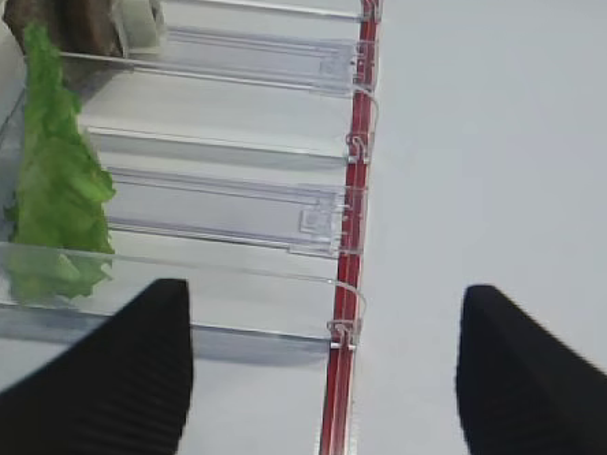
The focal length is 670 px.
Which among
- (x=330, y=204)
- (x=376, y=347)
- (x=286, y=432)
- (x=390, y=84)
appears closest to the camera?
(x=286, y=432)

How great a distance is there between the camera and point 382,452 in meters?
0.280

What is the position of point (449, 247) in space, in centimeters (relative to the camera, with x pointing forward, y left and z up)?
(33.2, -7.3, -1.0)

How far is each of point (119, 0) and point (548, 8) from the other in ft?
0.901

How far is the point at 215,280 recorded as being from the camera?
12.54 inches

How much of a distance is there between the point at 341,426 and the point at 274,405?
29mm

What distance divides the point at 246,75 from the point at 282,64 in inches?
0.91

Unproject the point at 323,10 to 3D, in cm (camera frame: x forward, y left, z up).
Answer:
(42.3, -1.3, 14.1)

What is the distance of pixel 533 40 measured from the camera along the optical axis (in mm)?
416

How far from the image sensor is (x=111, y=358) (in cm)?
9.0

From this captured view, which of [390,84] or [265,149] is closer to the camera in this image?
[265,149]

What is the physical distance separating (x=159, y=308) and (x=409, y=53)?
335 mm

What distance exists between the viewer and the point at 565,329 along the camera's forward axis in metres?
0.310

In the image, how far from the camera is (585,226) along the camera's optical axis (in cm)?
34.1

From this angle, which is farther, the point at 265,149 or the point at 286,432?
the point at 265,149

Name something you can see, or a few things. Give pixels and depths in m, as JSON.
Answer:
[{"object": "red strip", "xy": [358, 215], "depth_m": 0.340}]

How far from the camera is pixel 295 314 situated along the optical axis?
1.018ft

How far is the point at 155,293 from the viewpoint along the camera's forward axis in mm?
112
